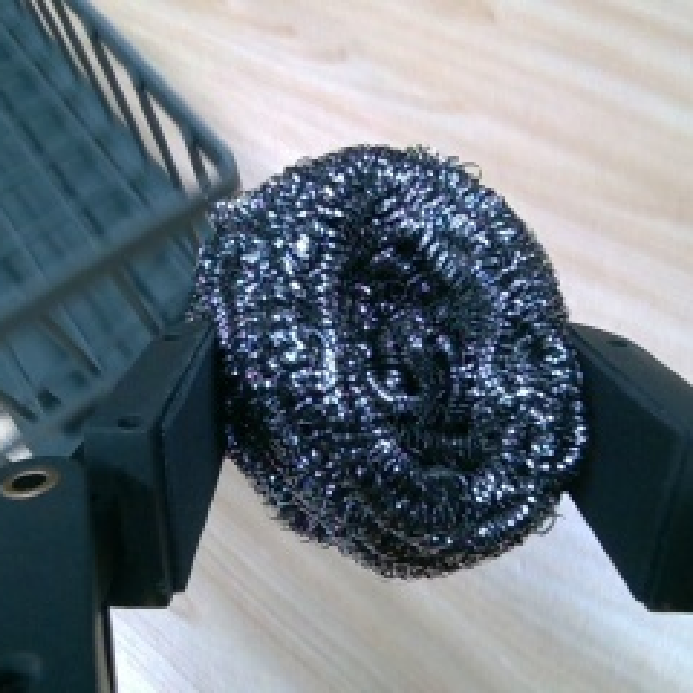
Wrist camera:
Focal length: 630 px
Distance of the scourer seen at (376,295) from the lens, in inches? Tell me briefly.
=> In camera coordinates, the scourer seen at (376,295) has a depth of 3.6 inches.
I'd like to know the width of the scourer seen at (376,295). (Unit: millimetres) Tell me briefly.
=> From the image, the width of the scourer seen at (376,295) is estimated at 52 millimetres.
